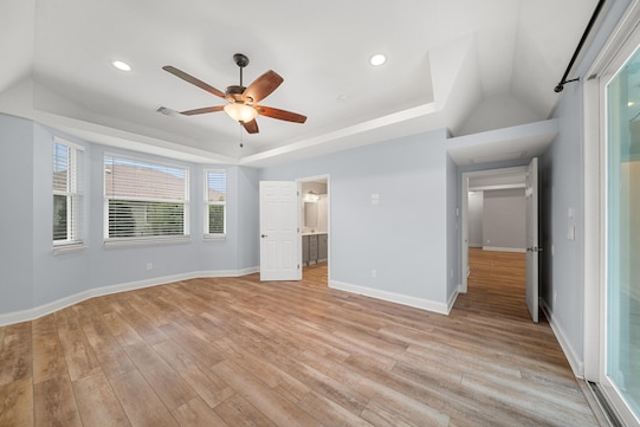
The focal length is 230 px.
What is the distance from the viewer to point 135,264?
13.9ft

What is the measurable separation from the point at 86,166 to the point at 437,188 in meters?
5.18

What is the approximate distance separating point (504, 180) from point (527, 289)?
4.98 meters

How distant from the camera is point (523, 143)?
2.81m

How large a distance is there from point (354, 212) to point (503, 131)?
216cm

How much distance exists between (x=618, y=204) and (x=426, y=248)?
69.0 inches

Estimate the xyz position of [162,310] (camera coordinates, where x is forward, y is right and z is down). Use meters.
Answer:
(3.17, -2.13, 1.34)

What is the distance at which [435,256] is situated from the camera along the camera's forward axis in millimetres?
3039

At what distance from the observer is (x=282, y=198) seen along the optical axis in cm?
489

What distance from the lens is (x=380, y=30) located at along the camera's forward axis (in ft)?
7.24

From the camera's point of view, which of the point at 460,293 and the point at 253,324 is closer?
the point at 253,324

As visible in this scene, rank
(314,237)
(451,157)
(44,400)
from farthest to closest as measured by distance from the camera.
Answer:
(314,237)
(451,157)
(44,400)

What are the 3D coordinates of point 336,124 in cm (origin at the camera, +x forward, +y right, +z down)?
(425, 30, -153)

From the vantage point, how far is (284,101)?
3.46m

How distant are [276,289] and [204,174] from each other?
113 inches

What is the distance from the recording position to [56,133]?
335 centimetres

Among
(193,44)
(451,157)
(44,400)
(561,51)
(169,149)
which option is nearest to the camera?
(44,400)

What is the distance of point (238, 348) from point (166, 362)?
581 mm

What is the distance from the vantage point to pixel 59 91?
328cm

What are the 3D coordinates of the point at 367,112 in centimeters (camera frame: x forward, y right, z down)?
(382, 76, -156)

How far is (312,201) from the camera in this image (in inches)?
287

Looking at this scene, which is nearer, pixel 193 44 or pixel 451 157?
pixel 193 44

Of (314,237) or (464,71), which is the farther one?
(314,237)
